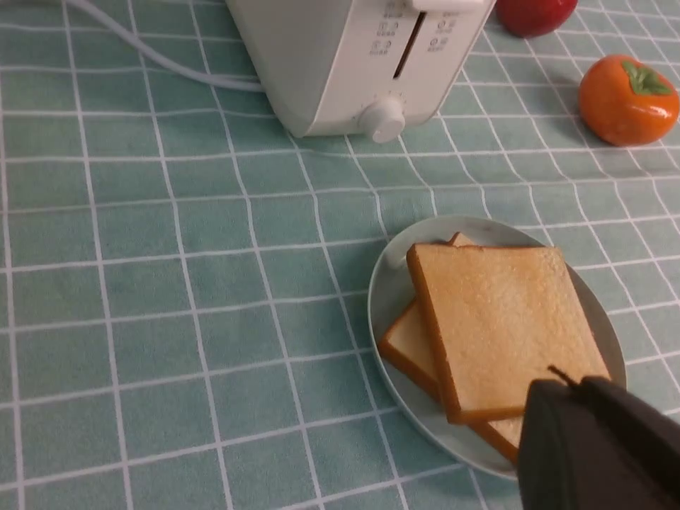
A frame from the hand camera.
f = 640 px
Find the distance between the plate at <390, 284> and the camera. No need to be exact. 426 mm
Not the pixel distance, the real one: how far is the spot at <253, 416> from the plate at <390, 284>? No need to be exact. 129 mm
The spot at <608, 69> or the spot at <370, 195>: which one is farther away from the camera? The spot at <608, 69>
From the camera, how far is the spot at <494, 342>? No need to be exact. 398 mm
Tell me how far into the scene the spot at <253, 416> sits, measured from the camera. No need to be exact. 356 mm
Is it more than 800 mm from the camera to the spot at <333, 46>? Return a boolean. False
